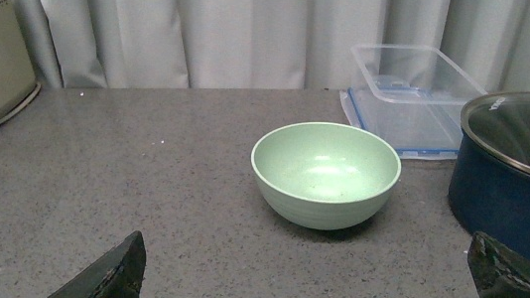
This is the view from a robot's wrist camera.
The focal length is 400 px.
the dark pot near <519, 179> from gripper fingertips = 27.3 centimeters
